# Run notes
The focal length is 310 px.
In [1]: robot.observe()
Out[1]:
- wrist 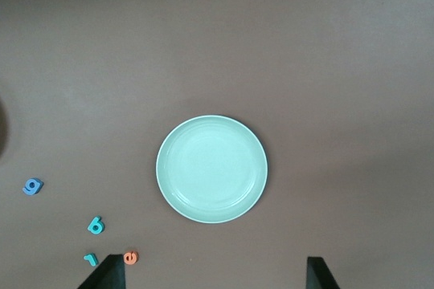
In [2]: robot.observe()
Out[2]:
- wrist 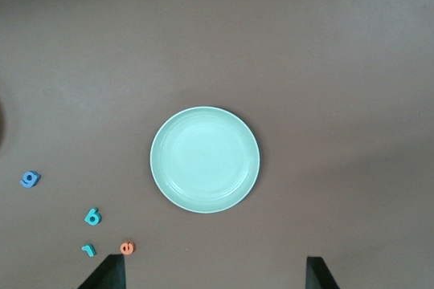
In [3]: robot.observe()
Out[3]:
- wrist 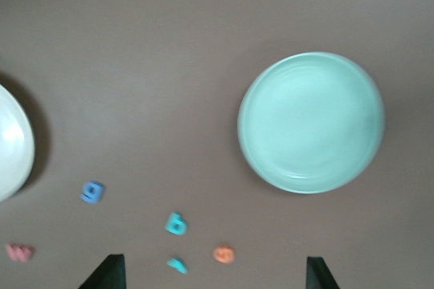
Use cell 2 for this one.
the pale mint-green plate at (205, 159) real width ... 0.201 meters
